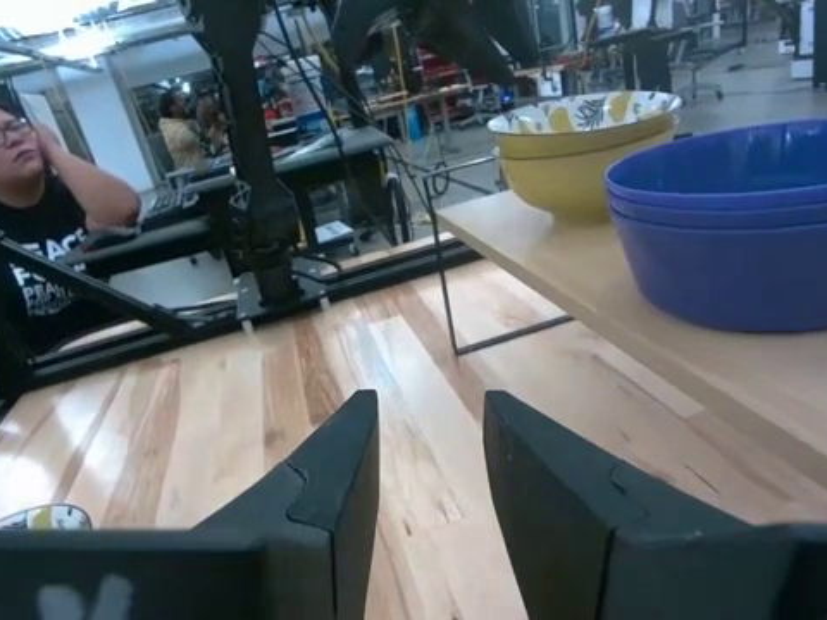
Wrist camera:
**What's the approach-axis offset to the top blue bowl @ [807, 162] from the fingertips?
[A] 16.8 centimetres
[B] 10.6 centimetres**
[A]

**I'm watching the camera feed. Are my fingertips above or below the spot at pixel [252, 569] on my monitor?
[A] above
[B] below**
[A]

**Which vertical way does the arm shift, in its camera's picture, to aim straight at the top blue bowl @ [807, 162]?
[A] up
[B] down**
[A]

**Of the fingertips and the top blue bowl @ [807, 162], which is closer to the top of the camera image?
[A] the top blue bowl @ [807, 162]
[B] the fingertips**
[A]

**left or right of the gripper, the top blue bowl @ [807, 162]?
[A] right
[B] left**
[A]

